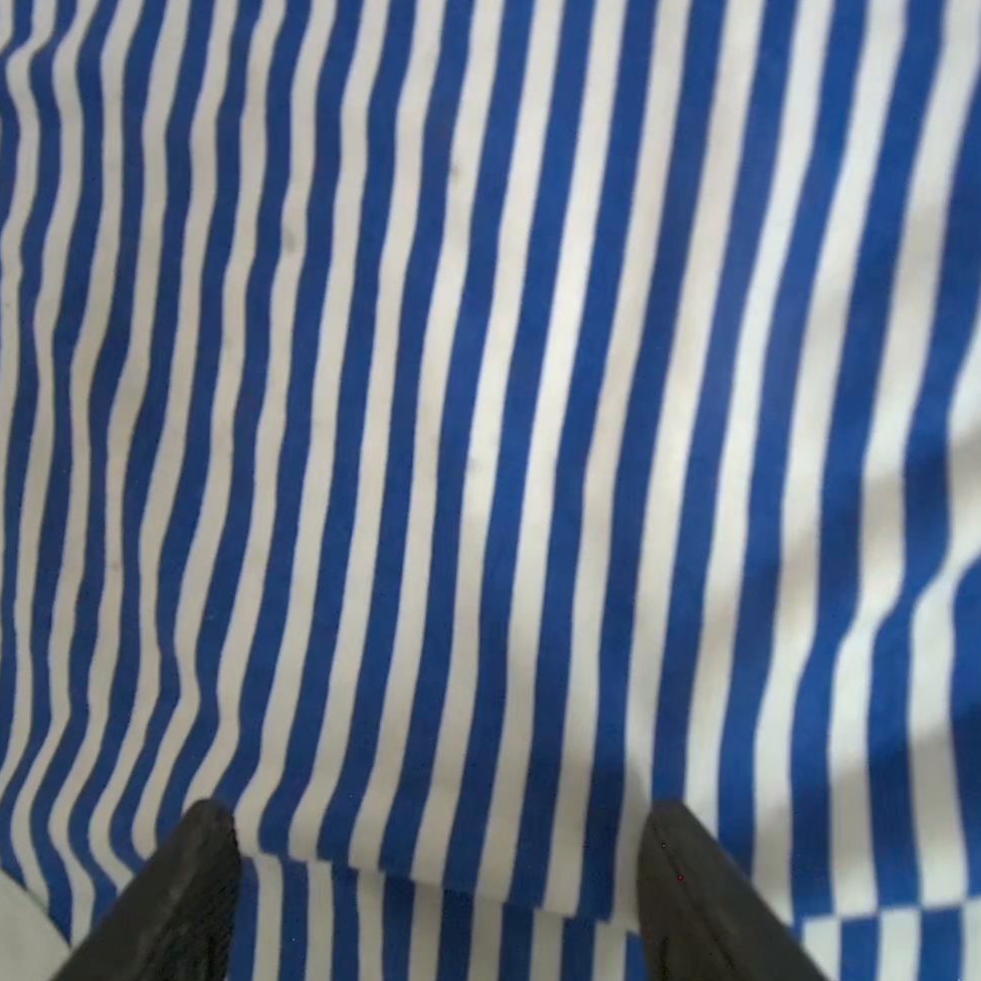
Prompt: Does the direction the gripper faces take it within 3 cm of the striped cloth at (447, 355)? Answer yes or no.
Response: No.

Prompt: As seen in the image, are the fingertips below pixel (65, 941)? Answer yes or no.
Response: No.

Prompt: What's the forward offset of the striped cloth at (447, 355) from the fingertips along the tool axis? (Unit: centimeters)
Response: 4.1 cm.

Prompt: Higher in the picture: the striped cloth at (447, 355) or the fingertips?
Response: The striped cloth at (447, 355).

